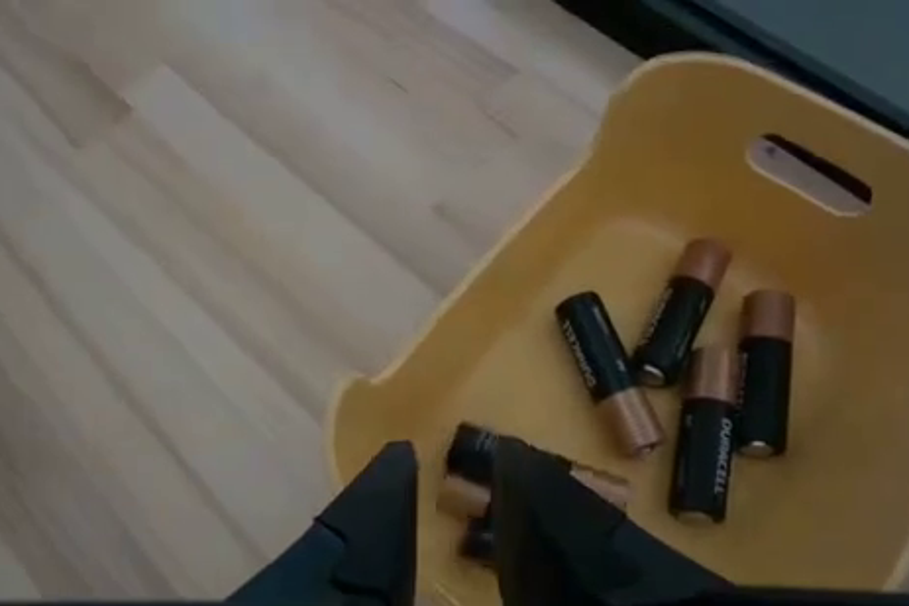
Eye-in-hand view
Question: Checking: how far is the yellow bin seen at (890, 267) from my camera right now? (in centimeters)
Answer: 16.7 cm

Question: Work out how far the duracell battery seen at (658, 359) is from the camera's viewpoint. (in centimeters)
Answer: 18.1 cm

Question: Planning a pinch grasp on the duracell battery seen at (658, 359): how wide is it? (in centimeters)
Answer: 1.3 cm

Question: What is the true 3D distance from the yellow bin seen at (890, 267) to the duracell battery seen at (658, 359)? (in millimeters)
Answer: 62 mm

